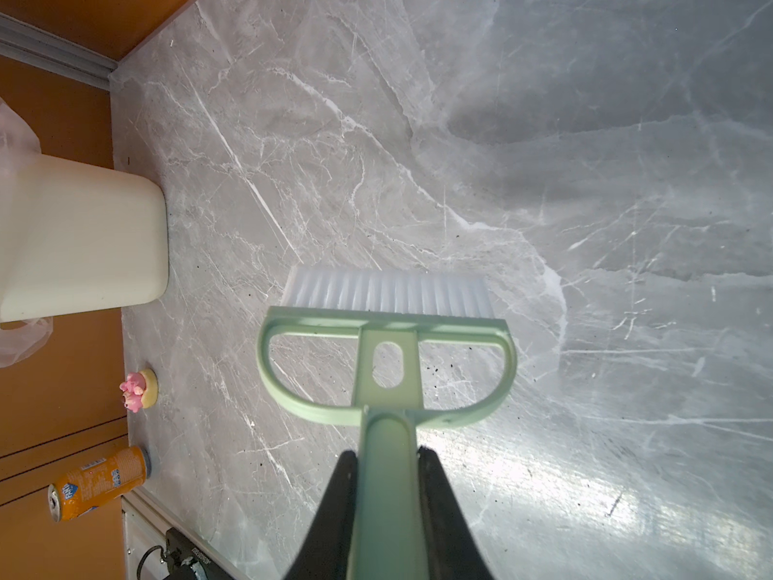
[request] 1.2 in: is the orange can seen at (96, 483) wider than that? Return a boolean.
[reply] true
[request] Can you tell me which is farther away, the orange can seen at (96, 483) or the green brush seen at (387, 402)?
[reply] the orange can
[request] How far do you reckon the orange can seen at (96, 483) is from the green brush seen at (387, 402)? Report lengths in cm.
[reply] 65.8 cm
